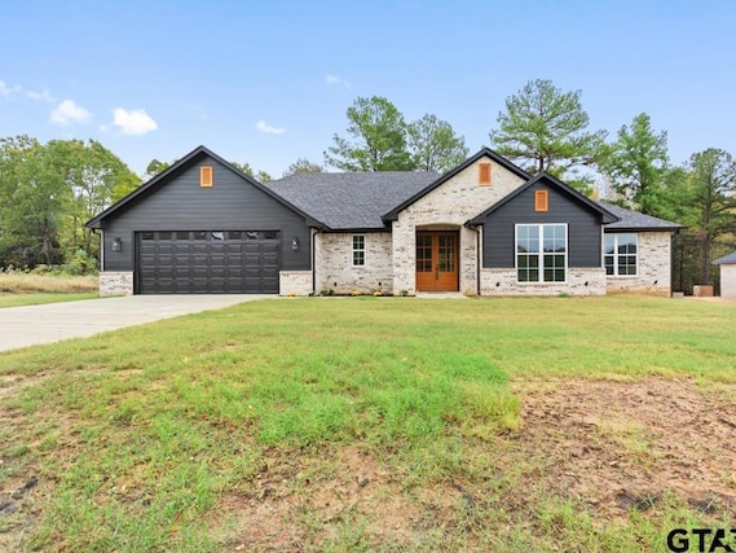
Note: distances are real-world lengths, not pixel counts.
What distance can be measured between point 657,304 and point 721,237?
25.4 m

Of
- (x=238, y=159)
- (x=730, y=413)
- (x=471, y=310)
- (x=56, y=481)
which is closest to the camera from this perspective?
(x=56, y=481)

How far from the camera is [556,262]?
1385 cm

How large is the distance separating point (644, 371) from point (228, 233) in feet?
47.3

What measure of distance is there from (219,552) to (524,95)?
92.6 ft

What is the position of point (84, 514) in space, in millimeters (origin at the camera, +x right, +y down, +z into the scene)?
(-1379, 1163, 1883)

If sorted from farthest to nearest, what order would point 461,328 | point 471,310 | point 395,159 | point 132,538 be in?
point 395,159, point 471,310, point 461,328, point 132,538

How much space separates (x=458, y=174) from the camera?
48.5 feet

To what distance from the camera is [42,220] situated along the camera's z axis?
111 feet

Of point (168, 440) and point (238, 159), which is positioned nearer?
point (168, 440)

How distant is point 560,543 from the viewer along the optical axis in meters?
1.63

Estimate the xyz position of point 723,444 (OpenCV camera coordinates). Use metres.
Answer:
(2.37, 1.12, 2.39)

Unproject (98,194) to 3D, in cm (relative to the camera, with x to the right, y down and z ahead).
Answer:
(-2663, -811, 3825)

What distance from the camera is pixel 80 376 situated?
152 inches

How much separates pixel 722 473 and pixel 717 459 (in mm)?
181

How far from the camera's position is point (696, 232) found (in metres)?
26.0

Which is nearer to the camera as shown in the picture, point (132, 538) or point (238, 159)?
point (132, 538)

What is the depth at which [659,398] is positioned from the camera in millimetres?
3200

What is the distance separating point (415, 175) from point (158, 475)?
64.1 feet

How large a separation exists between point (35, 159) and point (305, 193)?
30.3 meters

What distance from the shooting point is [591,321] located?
24.4 feet

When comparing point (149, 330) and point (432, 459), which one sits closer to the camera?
point (432, 459)

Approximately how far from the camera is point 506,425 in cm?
263
